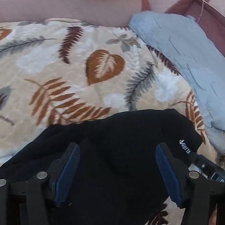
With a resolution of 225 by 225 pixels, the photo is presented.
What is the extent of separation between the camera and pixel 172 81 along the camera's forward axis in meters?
0.384

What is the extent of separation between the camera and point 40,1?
36.2cm

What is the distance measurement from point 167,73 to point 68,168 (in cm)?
40.9

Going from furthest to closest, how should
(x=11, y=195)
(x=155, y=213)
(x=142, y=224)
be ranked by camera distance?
1. (x=155, y=213)
2. (x=142, y=224)
3. (x=11, y=195)

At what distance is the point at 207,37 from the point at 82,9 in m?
0.624

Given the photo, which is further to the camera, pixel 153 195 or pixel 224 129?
pixel 224 129

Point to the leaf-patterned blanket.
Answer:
[10,78]

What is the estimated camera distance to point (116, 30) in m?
0.562

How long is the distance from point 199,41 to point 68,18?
0.551 meters

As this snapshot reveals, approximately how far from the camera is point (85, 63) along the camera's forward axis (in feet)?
1.161

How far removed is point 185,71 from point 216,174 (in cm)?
34.8

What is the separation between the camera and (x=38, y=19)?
41.3 centimetres

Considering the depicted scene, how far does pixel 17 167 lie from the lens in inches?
5.73

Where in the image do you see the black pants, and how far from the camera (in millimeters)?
[118, 161], 213 millimeters

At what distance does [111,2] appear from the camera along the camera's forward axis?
1.595 feet

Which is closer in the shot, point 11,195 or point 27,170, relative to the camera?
point 11,195

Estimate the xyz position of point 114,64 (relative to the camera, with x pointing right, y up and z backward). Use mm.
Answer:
(4, 135, -403)

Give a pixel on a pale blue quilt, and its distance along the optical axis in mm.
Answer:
[198,69], 398 mm

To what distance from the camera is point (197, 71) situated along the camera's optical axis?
398mm

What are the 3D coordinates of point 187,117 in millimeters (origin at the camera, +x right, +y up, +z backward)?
(184, -14, -333)
